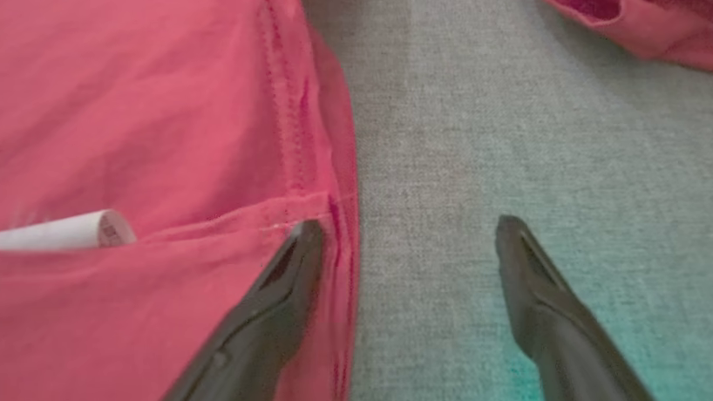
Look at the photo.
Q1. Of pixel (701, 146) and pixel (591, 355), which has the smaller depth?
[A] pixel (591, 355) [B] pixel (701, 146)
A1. A

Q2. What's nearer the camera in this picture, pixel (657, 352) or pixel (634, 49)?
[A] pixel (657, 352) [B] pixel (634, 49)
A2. A

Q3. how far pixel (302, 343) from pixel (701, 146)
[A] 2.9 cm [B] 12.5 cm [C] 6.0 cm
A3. B

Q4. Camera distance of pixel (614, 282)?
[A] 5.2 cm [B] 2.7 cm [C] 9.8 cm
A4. C

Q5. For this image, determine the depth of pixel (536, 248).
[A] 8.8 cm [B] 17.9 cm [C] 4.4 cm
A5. A

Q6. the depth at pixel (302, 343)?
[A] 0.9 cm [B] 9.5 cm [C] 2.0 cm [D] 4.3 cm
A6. B

